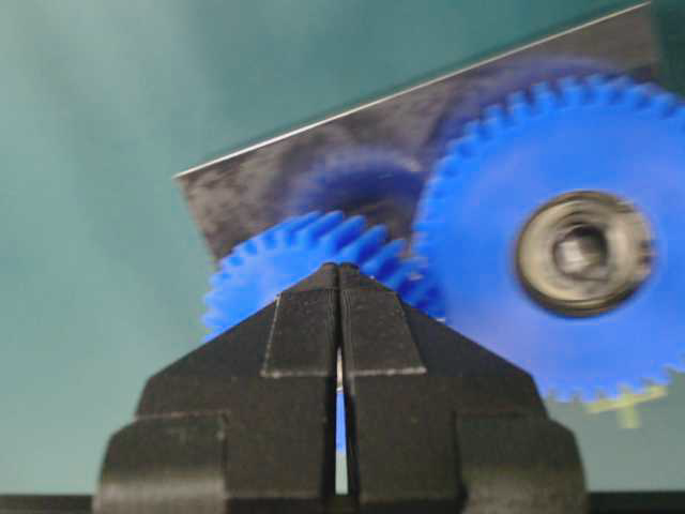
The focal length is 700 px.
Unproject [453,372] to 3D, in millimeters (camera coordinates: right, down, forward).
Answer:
(16, 14, 95)

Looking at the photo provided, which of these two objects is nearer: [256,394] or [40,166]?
[256,394]

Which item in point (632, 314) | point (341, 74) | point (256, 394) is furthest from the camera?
point (341, 74)

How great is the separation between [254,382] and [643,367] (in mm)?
117

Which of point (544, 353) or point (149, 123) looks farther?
point (149, 123)

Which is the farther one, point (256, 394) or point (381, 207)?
point (381, 207)

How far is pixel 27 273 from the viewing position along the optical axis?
26.4cm

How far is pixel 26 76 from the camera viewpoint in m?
0.229

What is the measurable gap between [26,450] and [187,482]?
0.855ft

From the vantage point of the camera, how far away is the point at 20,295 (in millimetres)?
269

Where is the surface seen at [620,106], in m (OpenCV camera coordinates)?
(0.061, -0.035, 0.150)

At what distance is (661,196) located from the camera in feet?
0.507

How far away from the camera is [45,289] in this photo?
0.266 meters

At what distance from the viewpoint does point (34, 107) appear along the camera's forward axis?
234 mm

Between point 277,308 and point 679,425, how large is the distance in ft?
0.656

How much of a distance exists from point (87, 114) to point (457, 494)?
0.646 ft

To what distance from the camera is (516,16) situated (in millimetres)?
200

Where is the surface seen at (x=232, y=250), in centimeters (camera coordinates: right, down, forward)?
(-3.3, -0.5, 21.7)

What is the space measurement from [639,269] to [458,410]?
0.096 meters

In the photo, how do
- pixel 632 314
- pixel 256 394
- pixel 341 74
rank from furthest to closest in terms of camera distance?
1. pixel 341 74
2. pixel 632 314
3. pixel 256 394

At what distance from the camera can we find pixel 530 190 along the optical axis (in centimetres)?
15.9

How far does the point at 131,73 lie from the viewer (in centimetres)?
22.3
